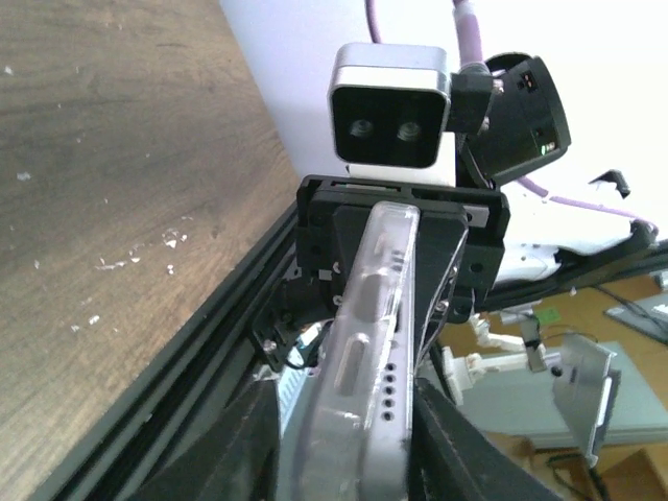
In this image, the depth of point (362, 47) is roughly 14 cm.
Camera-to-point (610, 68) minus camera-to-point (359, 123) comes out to 47 cm.
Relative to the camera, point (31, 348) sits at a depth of 24 cm.
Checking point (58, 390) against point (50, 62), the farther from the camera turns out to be point (50, 62).
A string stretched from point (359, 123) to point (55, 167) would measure 25 cm.
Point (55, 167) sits 29 cm from the camera.
